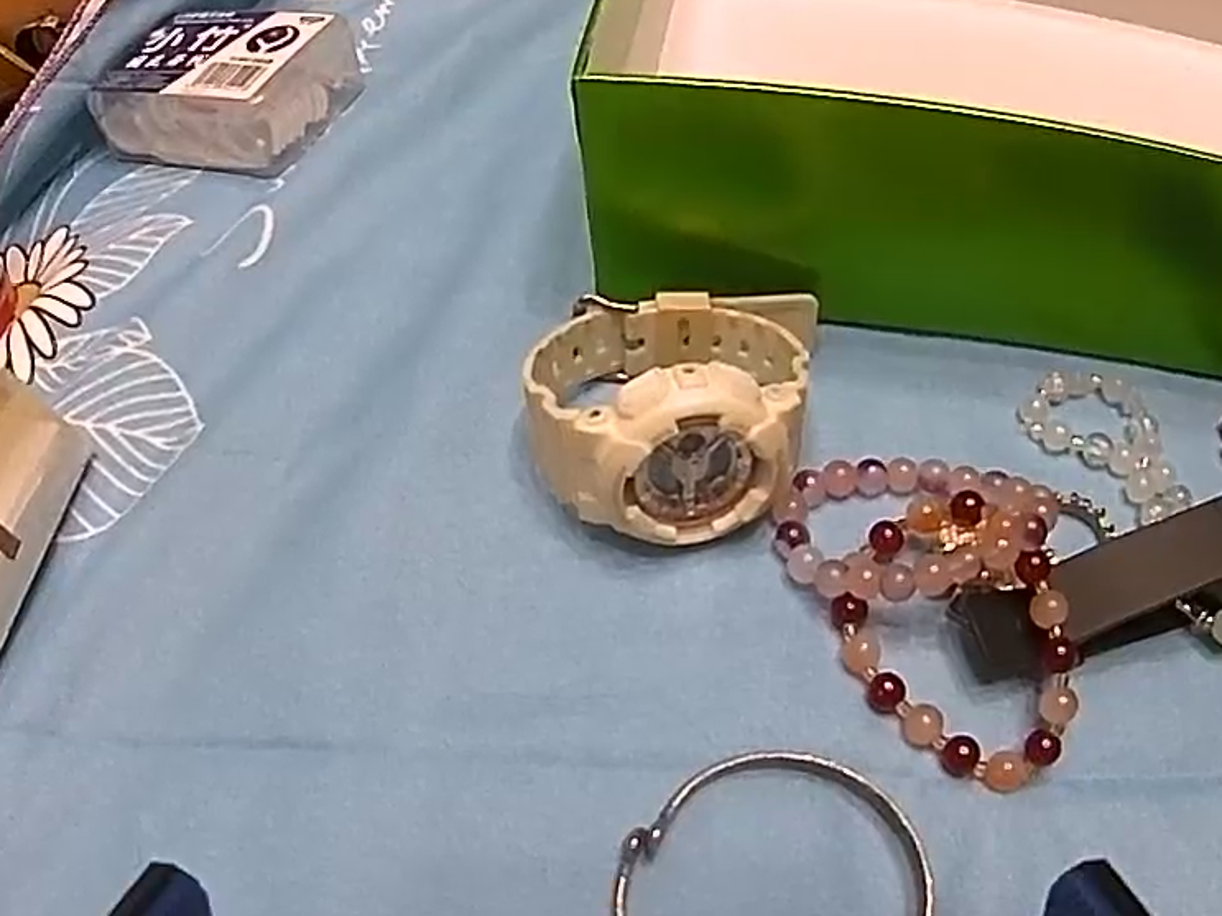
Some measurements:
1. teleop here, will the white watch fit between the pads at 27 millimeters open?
no
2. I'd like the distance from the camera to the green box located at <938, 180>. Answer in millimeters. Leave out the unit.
210
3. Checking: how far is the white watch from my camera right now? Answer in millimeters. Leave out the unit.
211
